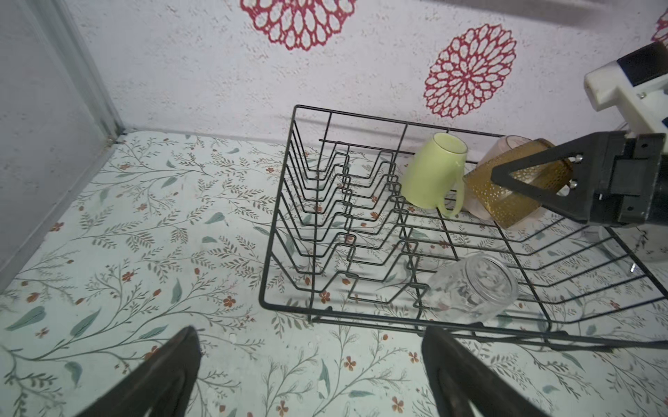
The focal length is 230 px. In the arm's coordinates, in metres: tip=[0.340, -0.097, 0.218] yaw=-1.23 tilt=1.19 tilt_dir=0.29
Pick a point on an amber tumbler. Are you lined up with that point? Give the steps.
Amber tumbler: pixel (502, 202)
Where the gripper would land if lowered straight down: (285, 396)
Offset right in the picture ≈ 0.218 m
Offset up in the picture ≈ 0.145 m
Picture right, in the arm's axes = (cos(yaw), sin(yaw)) = (cos(-1.23), sin(-1.23)) = (0.334, -0.942)
Picture up, in the arm's axes = (-sin(yaw), cos(yaw)) = (0.942, 0.334)
Move = offset right × picture right + offset up × picture up = 0.218 × (0.334, -0.942) + 0.145 × (0.942, 0.334) = (0.209, -0.157) m
Target = tip + move = (0.340, -0.097) + (0.209, -0.157) = (0.549, -0.254) m
Length of the move = √(0.209² + (-0.157)²) = 0.261 m
Lined up (within 0.02 m)? 0.261 ≥ 0.02, so no
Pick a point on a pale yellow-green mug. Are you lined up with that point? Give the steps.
Pale yellow-green mug: pixel (431, 171)
Where the gripper would land if lowered straight down: (285, 396)
Offset right in the picture ≈ 0.214 m
Offset up in the picture ≈ 0.266 m
Picture right, in the arm's axes = (cos(yaw), sin(yaw)) = (cos(-1.23), sin(-1.23)) = (0.334, -0.942)
Picture up, in the arm's axes = (-sin(yaw), cos(yaw)) = (0.942, 0.334)
Move = offset right × picture right + offset up × picture up = 0.214 × (0.334, -0.942) + 0.266 × (0.942, 0.334) = (0.322, -0.113) m
Target = tip + move = (0.340, -0.097) + (0.322, -0.113) = (0.662, -0.210) m
Length of the move = √(0.322² + (-0.113)²) = 0.341 m
Lined up (within 0.02 m)? 0.341 ≥ 0.02, so no
